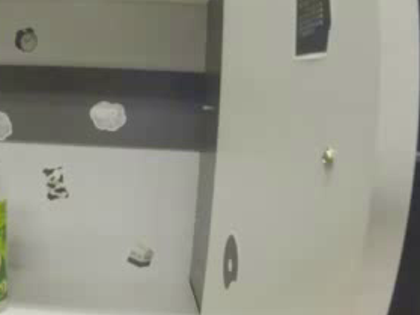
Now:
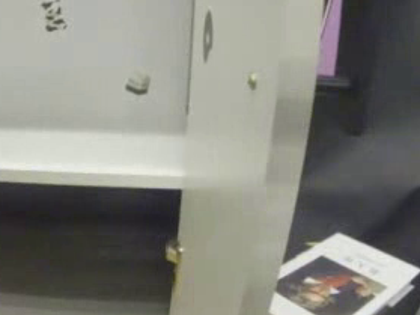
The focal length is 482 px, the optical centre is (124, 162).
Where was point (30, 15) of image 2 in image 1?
[32, 181]
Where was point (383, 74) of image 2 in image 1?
hidden
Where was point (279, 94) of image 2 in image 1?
moved
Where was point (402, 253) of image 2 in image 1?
out of view
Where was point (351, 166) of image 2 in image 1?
hidden
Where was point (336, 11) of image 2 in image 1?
hidden
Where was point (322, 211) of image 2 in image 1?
out of view
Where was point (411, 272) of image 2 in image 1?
out of view
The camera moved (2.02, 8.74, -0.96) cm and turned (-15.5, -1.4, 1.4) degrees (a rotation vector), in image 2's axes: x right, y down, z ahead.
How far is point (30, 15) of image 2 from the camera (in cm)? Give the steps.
Match in image 1: (32, 181)
Lens distortion: too large to triangulate
Depth by eye ≈ 63.3 cm
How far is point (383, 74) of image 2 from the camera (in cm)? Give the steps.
Match in image 1: hidden, so can't triangulate
Depth by eye ≈ 90.9 cm
